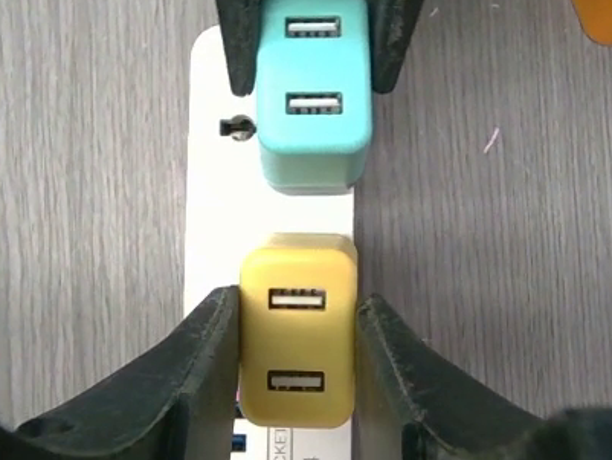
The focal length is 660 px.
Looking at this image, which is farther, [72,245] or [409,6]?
[72,245]

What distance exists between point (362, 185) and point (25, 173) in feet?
0.38

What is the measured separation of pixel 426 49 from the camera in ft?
0.75

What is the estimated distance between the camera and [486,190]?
0.746ft

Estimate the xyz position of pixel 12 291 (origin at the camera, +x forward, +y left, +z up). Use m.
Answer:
(0.226, 0.100, -0.021)

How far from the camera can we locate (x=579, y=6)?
226 mm

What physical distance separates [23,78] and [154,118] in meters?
0.05

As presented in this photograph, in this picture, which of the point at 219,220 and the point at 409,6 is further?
the point at 219,220

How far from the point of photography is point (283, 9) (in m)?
0.15

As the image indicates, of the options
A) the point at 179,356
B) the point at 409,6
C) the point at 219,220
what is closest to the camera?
the point at 179,356

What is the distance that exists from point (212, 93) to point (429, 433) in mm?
175

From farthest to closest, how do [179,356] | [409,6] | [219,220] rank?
[219,220] > [409,6] > [179,356]

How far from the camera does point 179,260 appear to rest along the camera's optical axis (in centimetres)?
22.6

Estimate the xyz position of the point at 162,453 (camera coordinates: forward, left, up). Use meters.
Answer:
(0.071, 0.015, -0.024)

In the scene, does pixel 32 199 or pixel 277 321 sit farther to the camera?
pixel 32 199

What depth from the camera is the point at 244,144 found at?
223mm

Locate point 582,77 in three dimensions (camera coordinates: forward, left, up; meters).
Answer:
(0.229, -0.096, 0.053)

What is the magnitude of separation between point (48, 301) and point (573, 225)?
0.18 metres

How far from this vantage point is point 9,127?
227 millimetres

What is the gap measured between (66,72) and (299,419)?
0.15 metres

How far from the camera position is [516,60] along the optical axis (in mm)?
229

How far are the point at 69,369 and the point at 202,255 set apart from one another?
0.06 m

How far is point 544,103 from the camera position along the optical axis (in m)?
0.23
